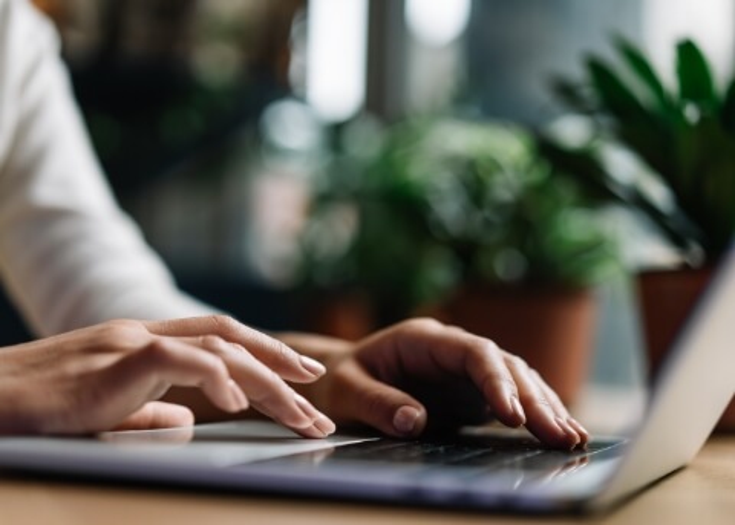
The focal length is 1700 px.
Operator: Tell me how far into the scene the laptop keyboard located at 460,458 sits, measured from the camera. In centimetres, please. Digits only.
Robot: 71
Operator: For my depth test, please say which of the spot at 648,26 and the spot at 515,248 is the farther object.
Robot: spot at 648,26
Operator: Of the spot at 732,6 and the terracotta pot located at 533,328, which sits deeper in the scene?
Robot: spot at 732,6
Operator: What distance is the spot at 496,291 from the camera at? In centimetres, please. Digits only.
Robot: 142
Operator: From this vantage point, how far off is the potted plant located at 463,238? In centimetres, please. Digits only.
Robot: 149
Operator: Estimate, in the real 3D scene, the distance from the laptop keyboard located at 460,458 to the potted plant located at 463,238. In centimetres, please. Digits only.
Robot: 79
